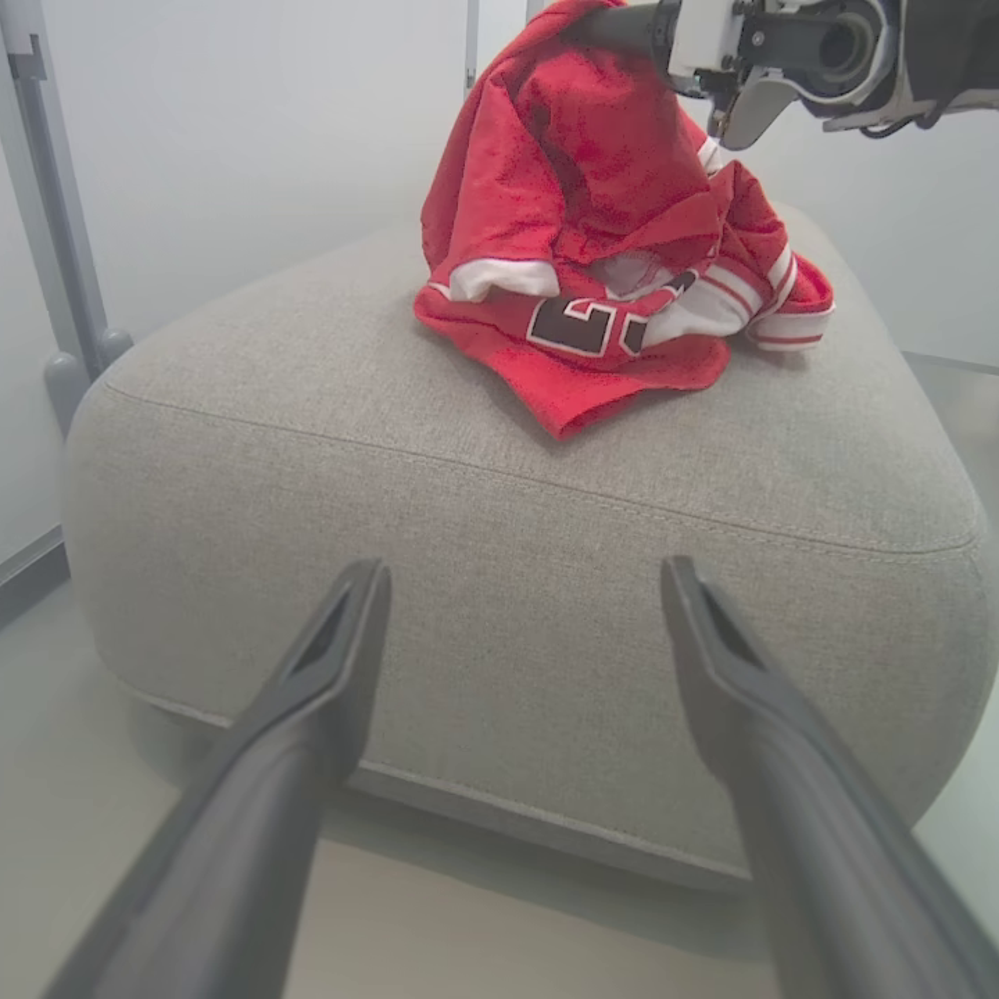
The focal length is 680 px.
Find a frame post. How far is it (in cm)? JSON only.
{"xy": [45, 179], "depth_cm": 58.0}
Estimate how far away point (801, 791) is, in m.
0.064
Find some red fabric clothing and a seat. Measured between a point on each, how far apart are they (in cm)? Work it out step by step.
Red fabric clothing: at (591, 210), depth ≈ 35.1 cm
Seat: at (539, 459), depth ≈ 32.8 cm
Offset across the image ≈ 13.3 cm
Depth offset = 35.1 - 32.8 = 2.3 cm
Straight-line distance = sqrt(offset across the image^2 + depth offset^2) = sqrt(13.3^2 + 2.3^2) = 13.5 cm
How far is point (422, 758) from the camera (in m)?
0.401
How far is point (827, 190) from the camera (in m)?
1.272
